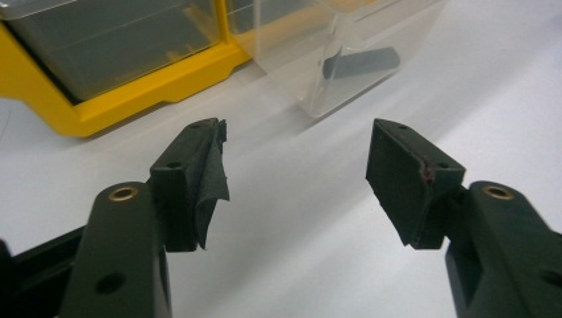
Camera distance of the spot at (210, 126) in cm? Digits only. Answer: 10.6
From the camera's point of view, is the spot at (296, 215) more than 31 cm away? Answer: no
Compare the spot at (538, 115) with the spot at (403, 183): which one is closer to the camera? Answer: spot at (403, 183)
